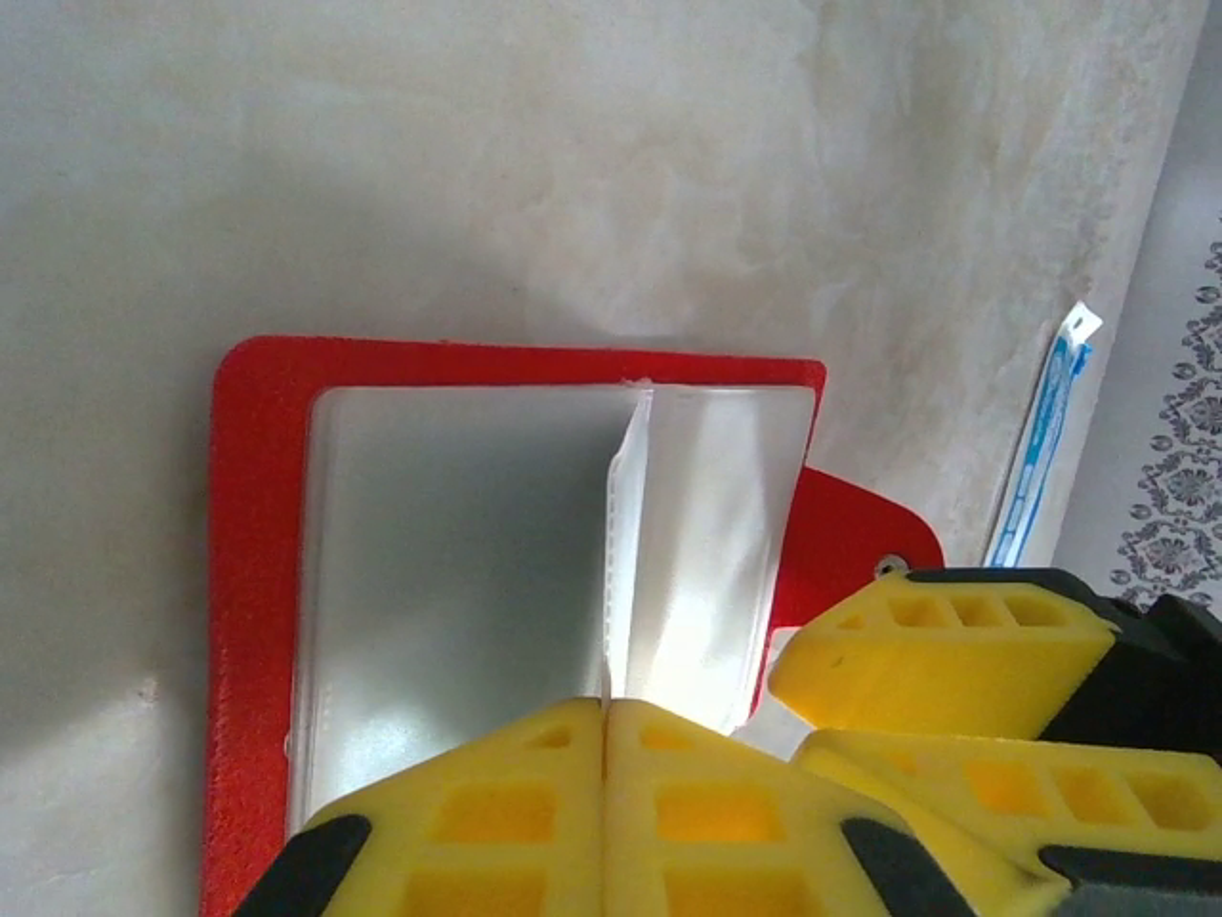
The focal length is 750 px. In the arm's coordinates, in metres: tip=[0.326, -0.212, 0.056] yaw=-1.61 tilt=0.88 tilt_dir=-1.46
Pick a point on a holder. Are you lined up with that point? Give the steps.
Holder: at (252, 574)
Where the gripper would land if lowered vertically: (432, 639)
Gap right in the image ≈ -0.024 m
Gap up in the image ≈ 0.020 m
Image right, in the arm's axes = (cos(yaw), sin(yaw)) = (cos(-1.61), sin(-1.61)) = (-0.039, -0.999)
Image up, in the arm's axes = (-sin(yaw), cos(yaw)) = (0.999, -0.039)
Move = gap right × image right + gap up × image up = -0.024 × (-0.039, -0.999) + 0.020 × (0.999, -0.039) = (0.021, 0.023) m
Goal = tip + move = (0.326, -0.212) + (0.021, 0.023) = (0.347, -0.189) m
Length of the move = √(0.021² + 0.023²) = 0.031 m
Lined up (within 0.02 m)? 0.031 ≥ 0.02, so no
